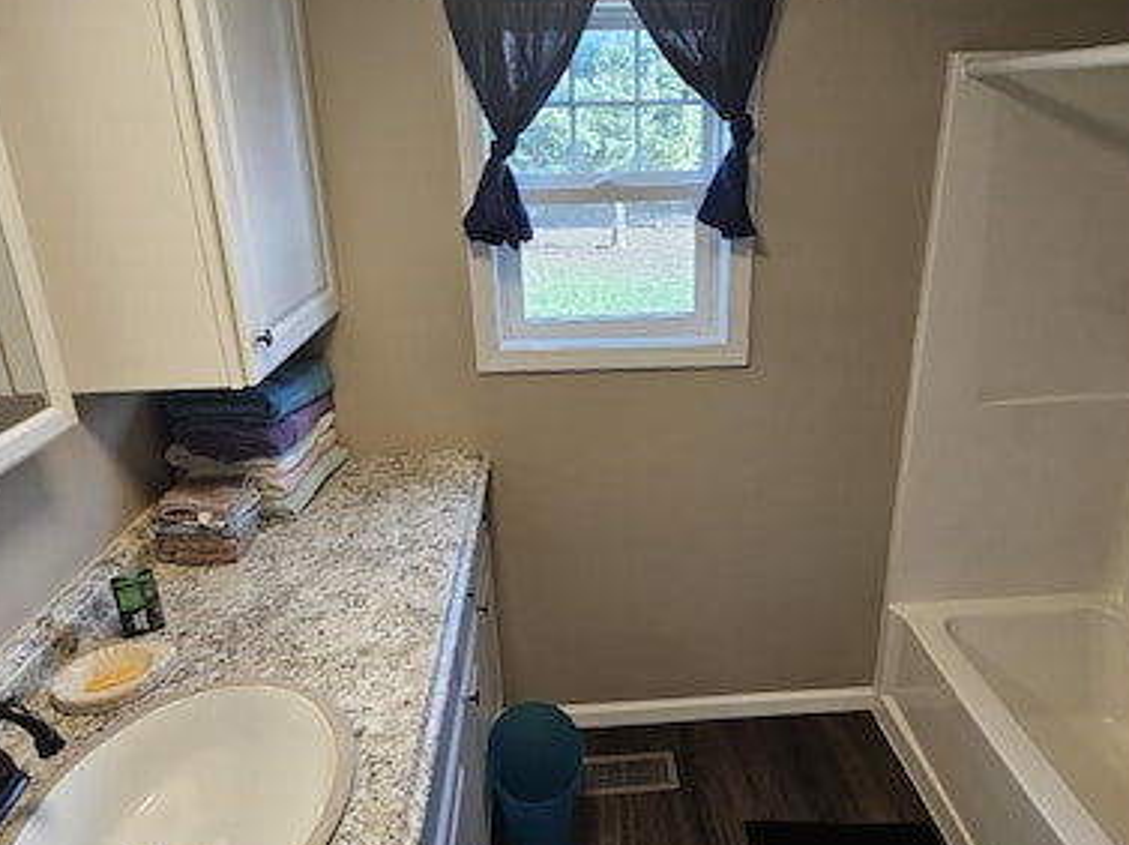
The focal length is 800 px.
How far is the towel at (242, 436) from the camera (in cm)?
165.9
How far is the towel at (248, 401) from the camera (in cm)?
165.2
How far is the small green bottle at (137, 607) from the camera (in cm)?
131.2
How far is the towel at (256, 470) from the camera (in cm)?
166.6
